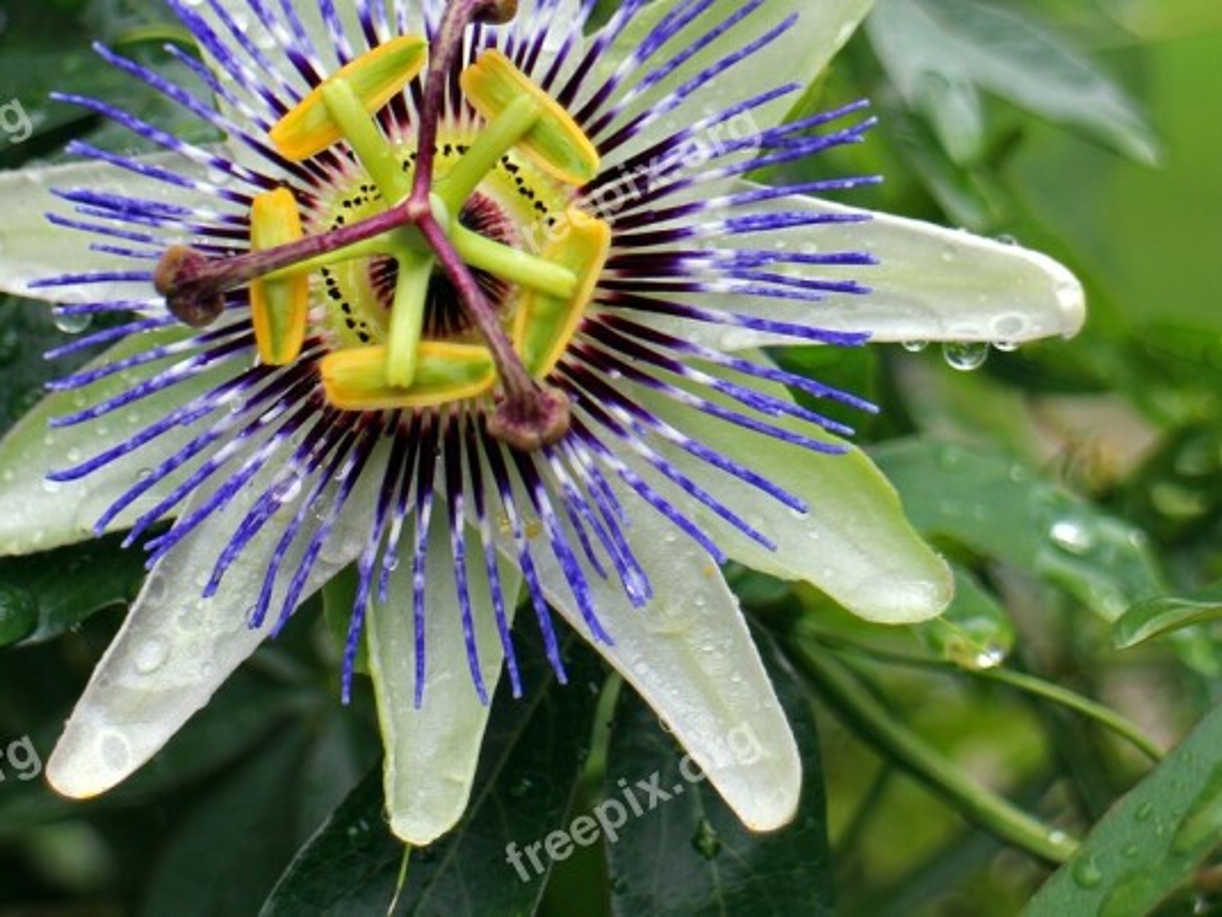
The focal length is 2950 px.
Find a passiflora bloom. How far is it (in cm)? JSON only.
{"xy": [466, 295], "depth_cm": 19.3}
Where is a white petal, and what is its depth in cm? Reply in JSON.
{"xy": [910, 283], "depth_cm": 20.2}
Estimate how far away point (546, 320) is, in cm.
20.0
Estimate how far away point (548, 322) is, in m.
0.200
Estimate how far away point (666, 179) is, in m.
0.208
